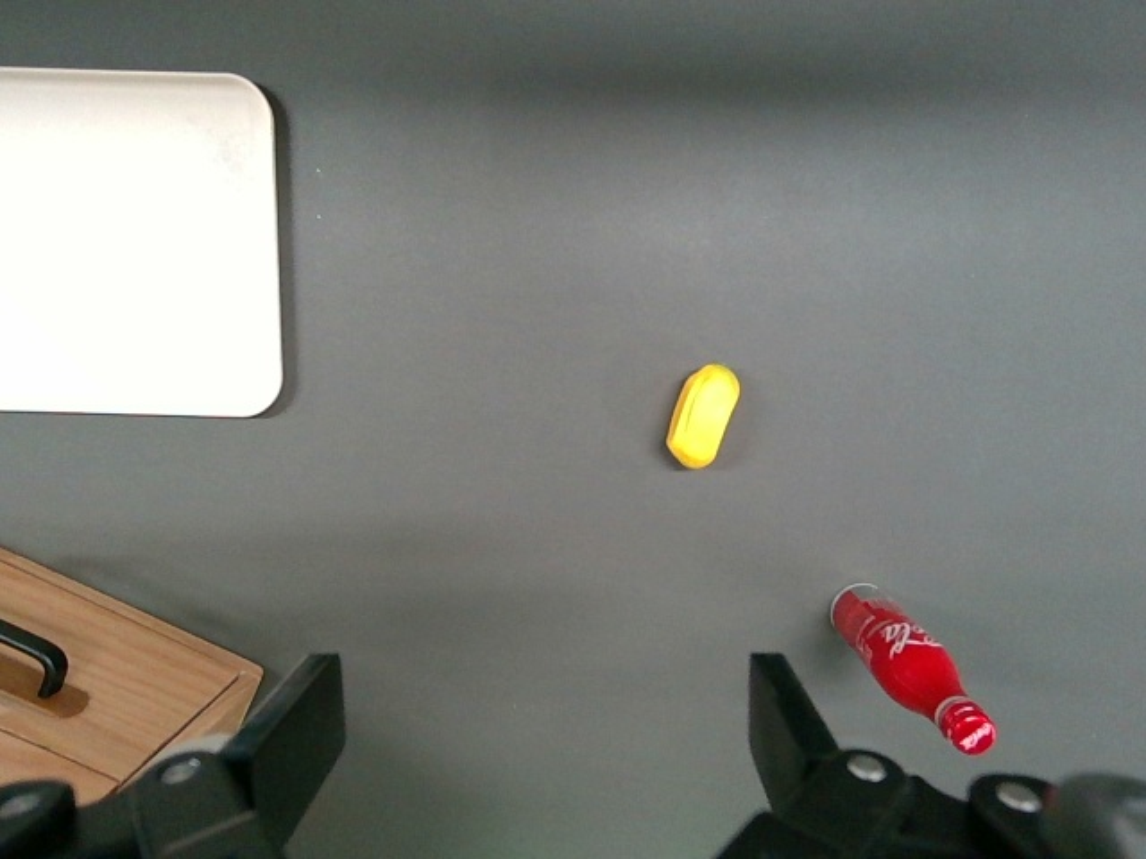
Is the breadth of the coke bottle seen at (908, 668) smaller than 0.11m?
Yes
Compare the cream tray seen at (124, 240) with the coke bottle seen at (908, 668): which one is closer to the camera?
The coke bottle is nearer the lens.
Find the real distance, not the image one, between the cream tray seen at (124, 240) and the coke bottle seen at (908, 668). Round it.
About 27in, straight-line.
